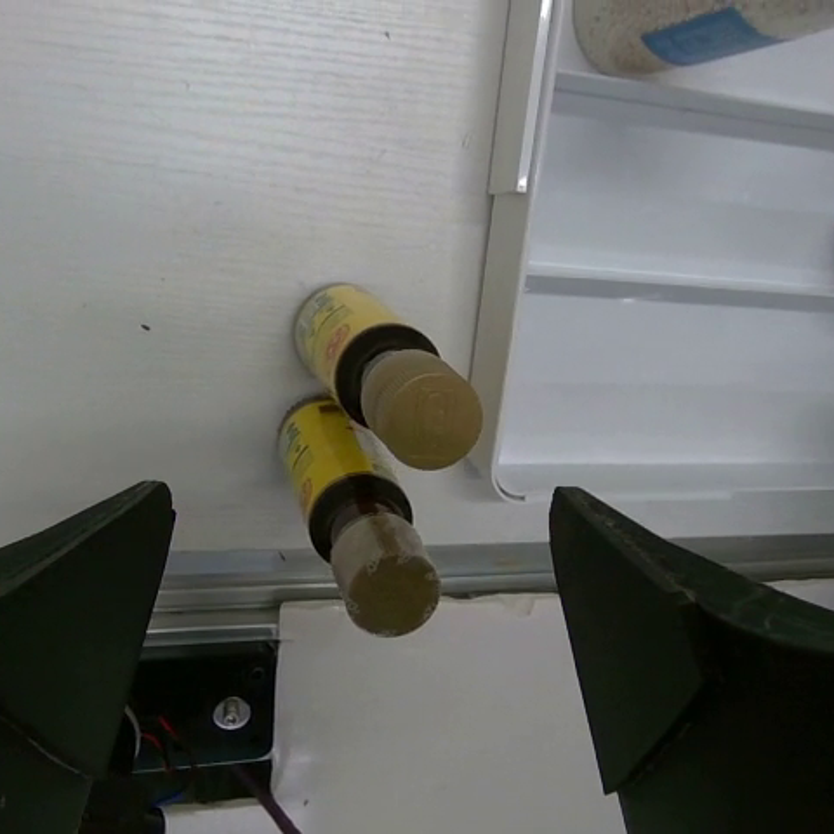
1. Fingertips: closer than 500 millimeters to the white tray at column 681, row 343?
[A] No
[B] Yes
[B]
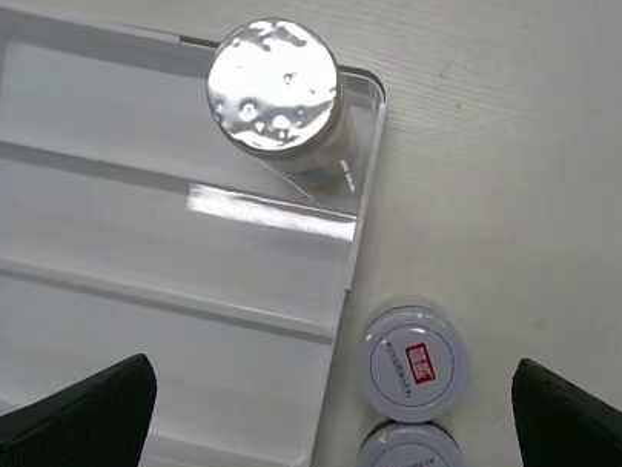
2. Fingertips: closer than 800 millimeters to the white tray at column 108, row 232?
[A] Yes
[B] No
[A]
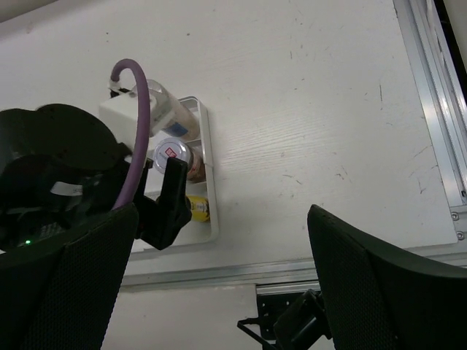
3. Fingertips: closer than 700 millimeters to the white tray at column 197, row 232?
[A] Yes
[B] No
[A]
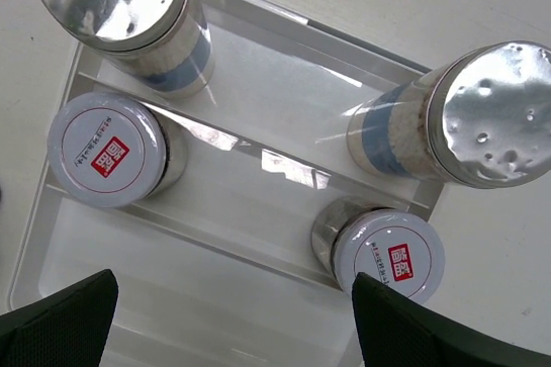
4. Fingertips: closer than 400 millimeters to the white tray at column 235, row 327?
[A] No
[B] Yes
[B]
